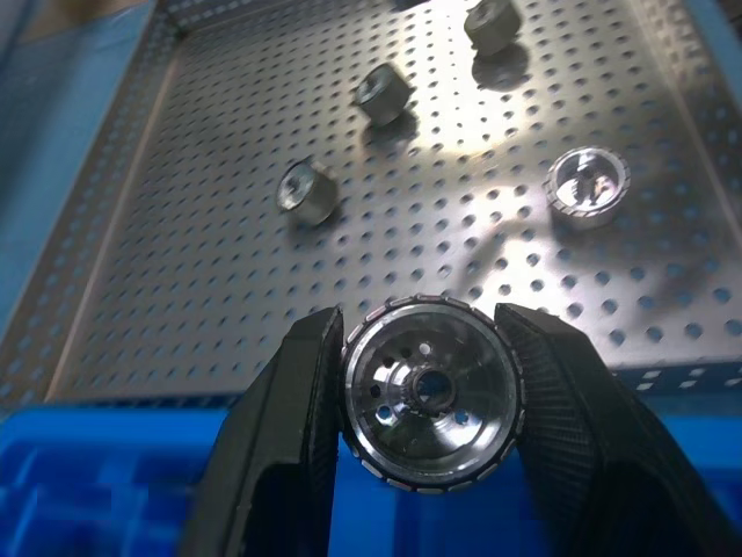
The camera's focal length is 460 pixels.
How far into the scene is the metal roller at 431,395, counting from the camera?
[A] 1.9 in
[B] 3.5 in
[B] 3.5 in
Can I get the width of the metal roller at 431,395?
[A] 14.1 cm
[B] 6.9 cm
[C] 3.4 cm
[C] 3.4 cm
